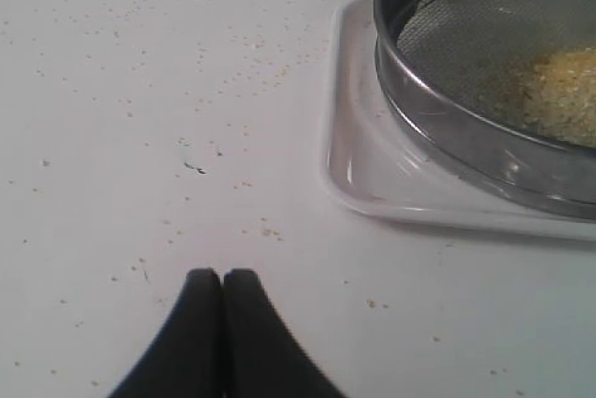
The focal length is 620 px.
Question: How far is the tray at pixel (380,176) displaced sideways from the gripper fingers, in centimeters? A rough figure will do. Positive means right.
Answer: 8

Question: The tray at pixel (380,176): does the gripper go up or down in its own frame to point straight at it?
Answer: down

